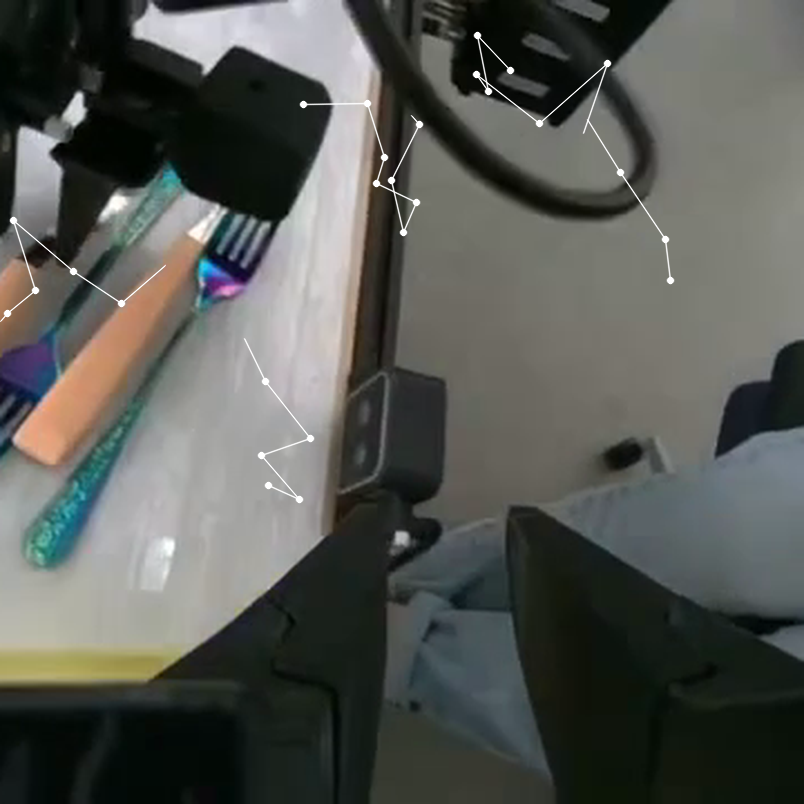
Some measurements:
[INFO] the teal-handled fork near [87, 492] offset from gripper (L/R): 12 cm left
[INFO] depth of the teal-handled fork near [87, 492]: 26 cm
